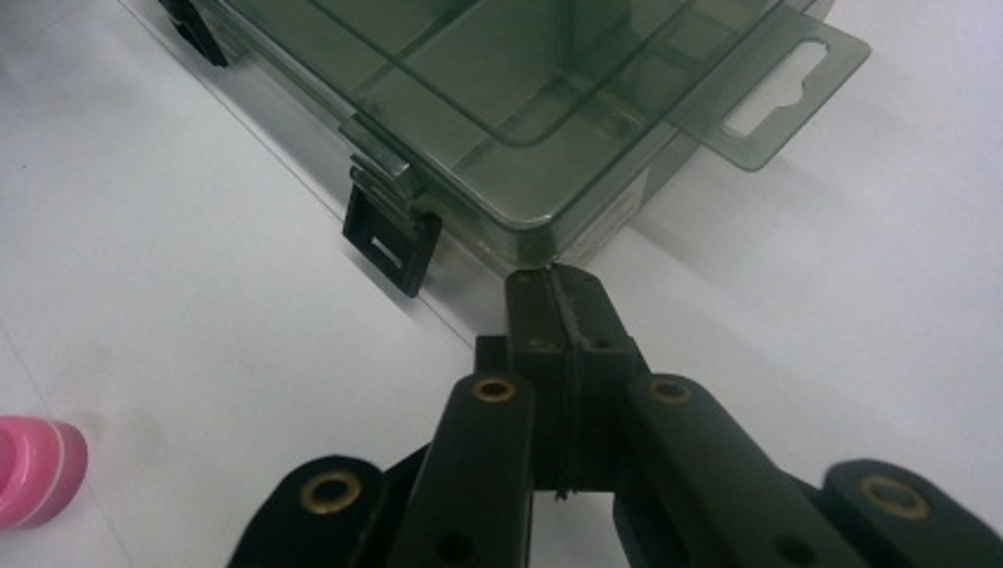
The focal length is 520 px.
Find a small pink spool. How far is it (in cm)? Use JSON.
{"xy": [43, 446], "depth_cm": 12.2}
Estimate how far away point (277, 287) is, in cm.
14.5
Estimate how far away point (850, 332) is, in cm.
12.0
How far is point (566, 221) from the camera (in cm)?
9.4
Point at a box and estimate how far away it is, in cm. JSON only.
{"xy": [580, 133], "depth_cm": 9.6}
